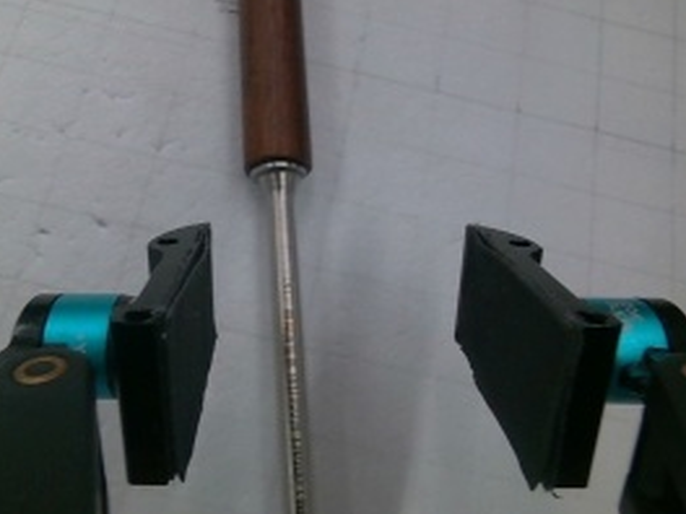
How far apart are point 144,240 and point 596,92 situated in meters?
0.14

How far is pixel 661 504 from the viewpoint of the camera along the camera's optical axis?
0.07 metres

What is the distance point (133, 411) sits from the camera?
0.07 metres

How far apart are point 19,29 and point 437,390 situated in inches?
5.86

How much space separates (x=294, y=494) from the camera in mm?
130

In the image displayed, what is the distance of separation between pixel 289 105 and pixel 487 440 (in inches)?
3.77

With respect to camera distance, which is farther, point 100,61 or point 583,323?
point 100,61

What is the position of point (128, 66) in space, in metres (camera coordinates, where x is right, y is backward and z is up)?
(-0.060, -0.150, 0.053)

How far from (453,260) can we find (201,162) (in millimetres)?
72

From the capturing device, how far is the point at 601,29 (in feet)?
0.60

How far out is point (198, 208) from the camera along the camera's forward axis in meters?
0.14

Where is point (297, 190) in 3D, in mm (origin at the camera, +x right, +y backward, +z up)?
(-12, -150, 18)

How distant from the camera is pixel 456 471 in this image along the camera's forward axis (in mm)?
139

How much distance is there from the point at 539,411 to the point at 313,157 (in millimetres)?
94

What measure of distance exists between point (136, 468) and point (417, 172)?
110 mm

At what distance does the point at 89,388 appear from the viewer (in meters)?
0.06

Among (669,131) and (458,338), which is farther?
(669,131)

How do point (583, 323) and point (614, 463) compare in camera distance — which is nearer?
point (583, 323)

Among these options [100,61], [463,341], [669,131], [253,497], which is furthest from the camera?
[669,131]

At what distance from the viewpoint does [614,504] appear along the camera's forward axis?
0.473 feet

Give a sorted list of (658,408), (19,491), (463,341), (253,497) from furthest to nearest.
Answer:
(253,497) > (463,341) > (658,408) > (19,491)

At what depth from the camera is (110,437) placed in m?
0.11

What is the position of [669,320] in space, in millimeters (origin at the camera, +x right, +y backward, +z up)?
(45, -84, -9)
